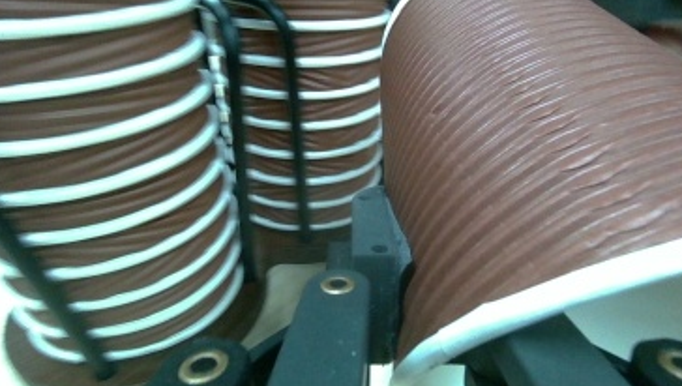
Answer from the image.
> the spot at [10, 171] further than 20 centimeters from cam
No
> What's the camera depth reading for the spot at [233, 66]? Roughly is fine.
14 centimeters
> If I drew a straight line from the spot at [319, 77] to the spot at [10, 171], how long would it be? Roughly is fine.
11 centimeters
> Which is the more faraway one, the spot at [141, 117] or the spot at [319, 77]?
The spot at [319, 77]
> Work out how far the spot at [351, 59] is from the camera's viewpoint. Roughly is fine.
18 centimeters
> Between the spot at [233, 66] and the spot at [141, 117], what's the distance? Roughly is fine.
4 centimeters
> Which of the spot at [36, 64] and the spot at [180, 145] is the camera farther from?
The spot at [180, 145]
